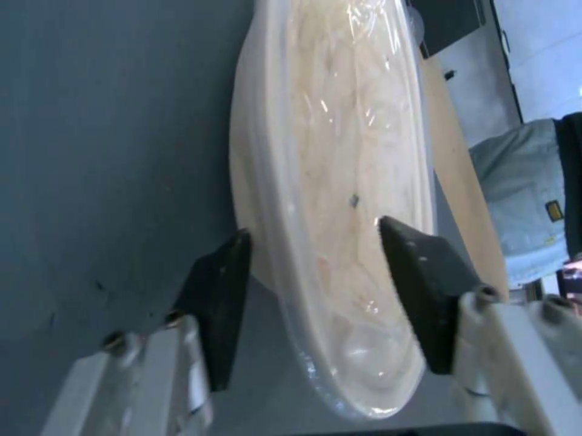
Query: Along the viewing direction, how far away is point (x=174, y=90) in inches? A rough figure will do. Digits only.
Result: 5
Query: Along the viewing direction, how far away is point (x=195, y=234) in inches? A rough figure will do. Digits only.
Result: 5
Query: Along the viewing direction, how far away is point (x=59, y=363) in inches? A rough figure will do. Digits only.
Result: 3
